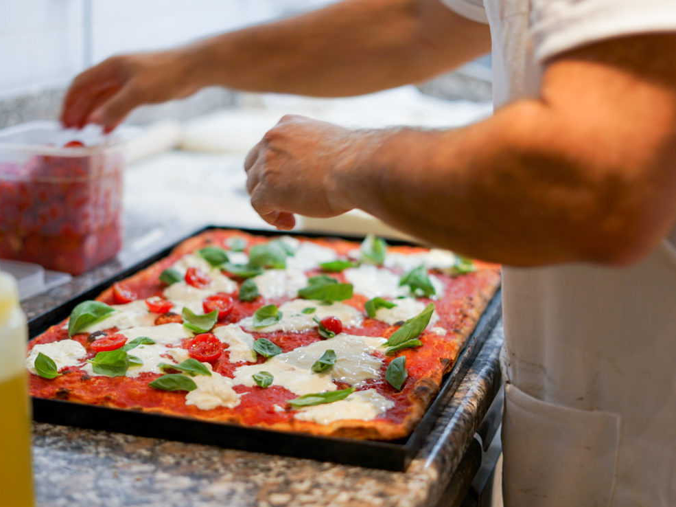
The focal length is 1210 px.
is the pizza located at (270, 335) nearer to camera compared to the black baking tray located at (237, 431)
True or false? False.
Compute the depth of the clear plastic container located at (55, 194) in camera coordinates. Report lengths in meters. 1.372 m.
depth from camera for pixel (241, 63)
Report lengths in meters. 1.393 m.
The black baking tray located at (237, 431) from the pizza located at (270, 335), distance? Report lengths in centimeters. 21.4 cm.
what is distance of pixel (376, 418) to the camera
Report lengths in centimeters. 102.7 cm.
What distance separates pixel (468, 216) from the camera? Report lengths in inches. 35.4 in.
